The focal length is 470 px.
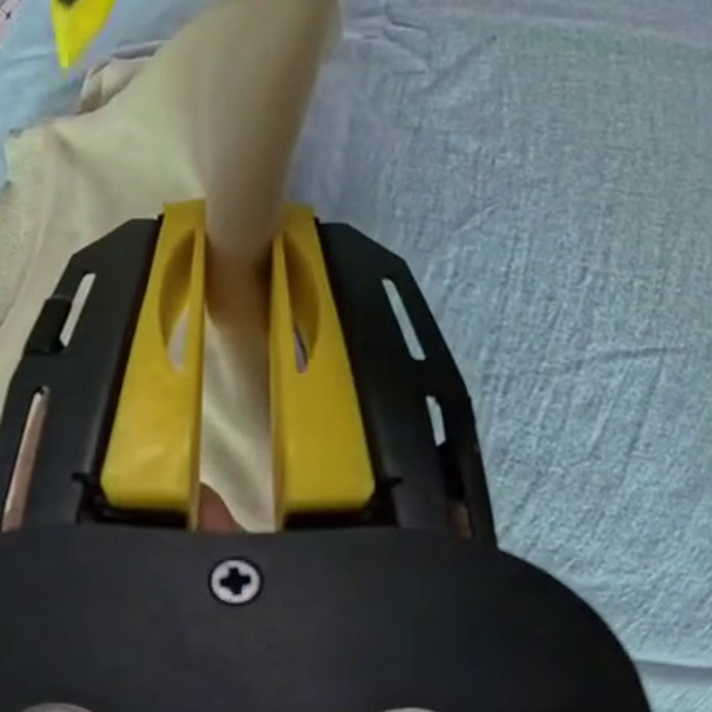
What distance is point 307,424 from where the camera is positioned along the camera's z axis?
78 millimetres

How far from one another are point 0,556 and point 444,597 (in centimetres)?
5.5

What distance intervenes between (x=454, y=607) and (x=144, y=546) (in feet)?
0.13

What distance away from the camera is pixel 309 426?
3.05 inches

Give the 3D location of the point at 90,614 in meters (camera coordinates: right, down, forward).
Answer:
(-0.028, 0.033, 0.048)

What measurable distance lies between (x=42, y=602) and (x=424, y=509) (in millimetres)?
53

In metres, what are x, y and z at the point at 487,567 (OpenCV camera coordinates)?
(0.018, 0.029, 0.062)

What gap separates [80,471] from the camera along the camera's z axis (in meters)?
0.06

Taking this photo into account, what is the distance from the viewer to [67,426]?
6.6cm

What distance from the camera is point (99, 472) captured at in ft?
0.21

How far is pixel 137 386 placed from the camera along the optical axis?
74 mm

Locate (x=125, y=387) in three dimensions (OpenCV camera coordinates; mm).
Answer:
(-37, 7, 73)

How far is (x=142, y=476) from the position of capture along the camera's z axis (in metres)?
0.07

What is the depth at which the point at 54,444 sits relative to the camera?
0.208 feet

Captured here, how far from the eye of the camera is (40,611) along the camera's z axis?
0.05 m
